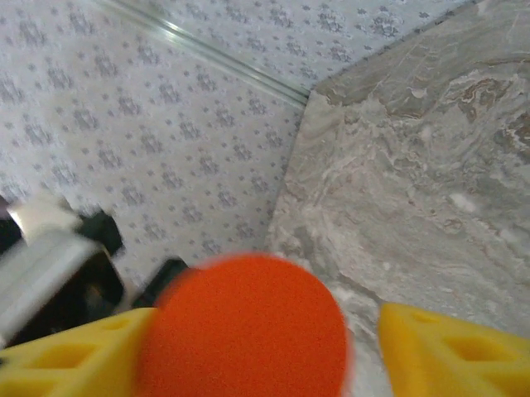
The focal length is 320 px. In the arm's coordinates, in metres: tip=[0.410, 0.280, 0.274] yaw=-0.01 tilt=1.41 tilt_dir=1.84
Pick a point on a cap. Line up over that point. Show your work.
Cap: at (249, 323)
Spot straight below the gripper: (269, 321)
Offset right in the picture ≈ 0.006 m, after correcting for the viewing angle (in raw pixels, the point is left of the landing spot)
Offset up in the picture ≈ -0.006 m
Picture right, in the arm's axes = (cos(yaw), sin(yaw)) = (cos(-0.01), sin(-0.01)) = (1.000, -0.010)
Picture up, in the arm's axes = (-sin(yaw), cos(yaw)) = (0.010, 1.000)
Move = offset right × picture right + offset up × picture up = 0.006 × (1.000, -0.010) + (-0.006) × (0.010, 1.000) = (0.006, -0.006) m
Goal = tip + move = (0.410, 0.280) + (0.006, -0.006) = (0.416, 0.274) m
Distance to move = √(0.006² + (-0.006)²) = 0.008 m
Lined up before moving (within 0.02 m)? 0.008 < 0.02, so yes
